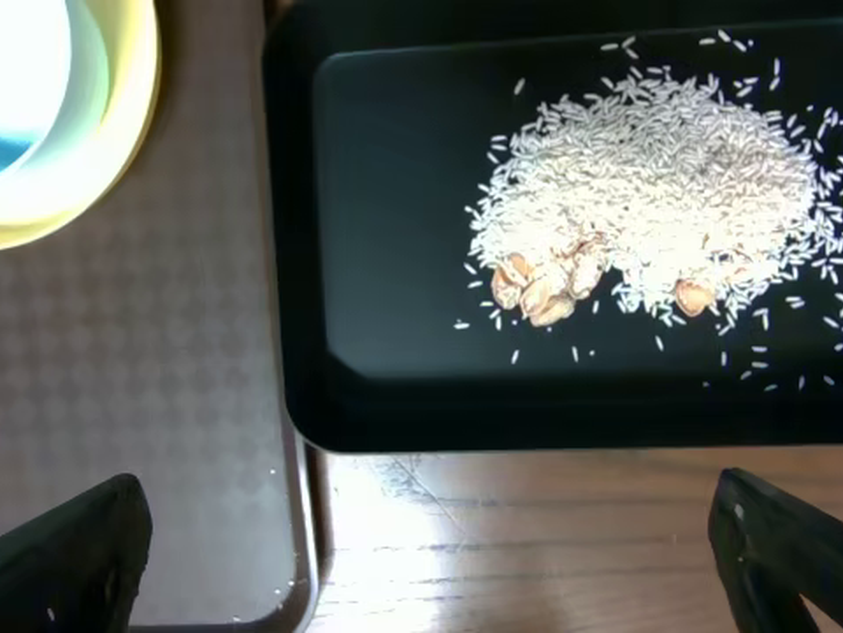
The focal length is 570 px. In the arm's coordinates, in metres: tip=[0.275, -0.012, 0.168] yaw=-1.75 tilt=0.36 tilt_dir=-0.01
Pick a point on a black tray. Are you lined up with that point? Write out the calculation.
Black tray: pixel (385, 113)
Spot straight below the gripper: (444, 361)
Gap right in the picture: about -0.028 m
Gap up in the picture: about 0.116 m
Picture right, in the arm's axes = (cos(yaw), sin(yaw)) = (cos(-1.75), sin(-1.75)) = (-0.178, -0.984)
Picture up, in the arm's axes = (-sin(yaw), cos(yaw)) = (0.984, -0.178)
Move = gap right * picture right + gap up * picture up = -0.028 * (-0.178, -0.984) + 0.116 * (0.984, -0.178) = (0.119, 0.007) m
New position = tip + move = (0.275, -0.012) + (0.119, 0.007) = (0.394, -0.005) m
Distance to move = sqrt(0.119^2 + 0.007^2) = 0.119 m
Lined up (within 0.02 m)? 0.119 >= 0.02, so no
